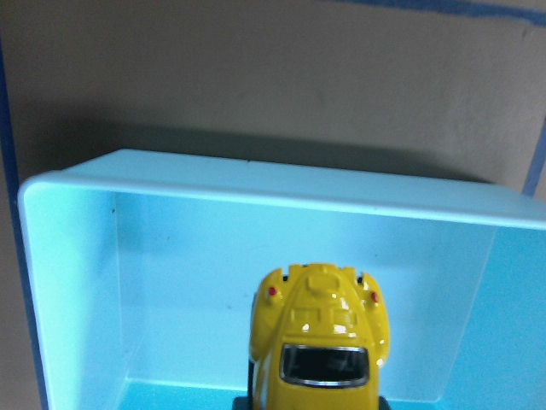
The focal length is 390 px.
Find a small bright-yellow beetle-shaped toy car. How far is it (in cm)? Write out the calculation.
Position in the image: (319, 336)
Opposite edges: (251, 336), (388, 336)
Span in the image = 388 - 251 = 137 px
True span ≈ 4.8 cm
Distance from the camera = focal length * true span / span in the image = 390 * 4.8 / 137 = 13.7 cm
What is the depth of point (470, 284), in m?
0.34
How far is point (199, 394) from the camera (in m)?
0.36
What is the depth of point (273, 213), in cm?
30.9
